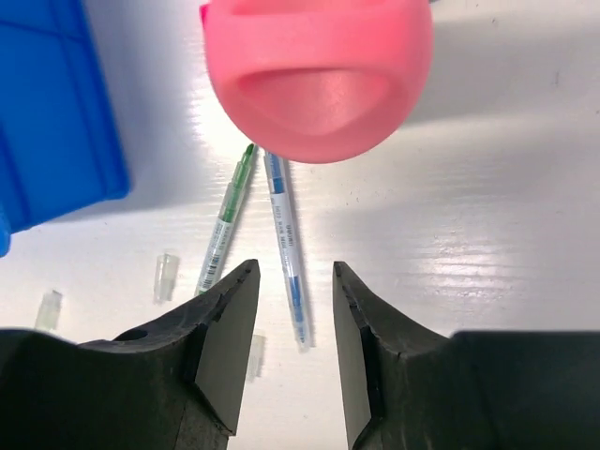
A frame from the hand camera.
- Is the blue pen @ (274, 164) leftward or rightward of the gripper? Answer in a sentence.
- To grasp the blue pen @ (274, 164), the jaws have to slide left.
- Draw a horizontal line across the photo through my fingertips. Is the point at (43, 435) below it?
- Yes.
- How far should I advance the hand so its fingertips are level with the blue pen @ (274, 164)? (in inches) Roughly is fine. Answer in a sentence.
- Projected onto the approach axis, the distance from the fingertips to the blue pen @ (274, 164) comes to 3 inches.
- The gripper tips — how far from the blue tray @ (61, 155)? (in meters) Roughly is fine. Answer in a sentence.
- Measured from the fingertips, the blue tray @ (61, 155) is 0.12 meters away.
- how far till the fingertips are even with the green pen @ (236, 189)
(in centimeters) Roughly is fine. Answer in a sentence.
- Along where the gripper points, the separation between its tips and the green pen @ (236, 189) is 6 centimeters.
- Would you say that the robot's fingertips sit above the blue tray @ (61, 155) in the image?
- No.
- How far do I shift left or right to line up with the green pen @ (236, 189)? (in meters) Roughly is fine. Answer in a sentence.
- The left/right gap between the gripper fingers and the green pen @ (236, 189) measures 0.03 meters to the left.
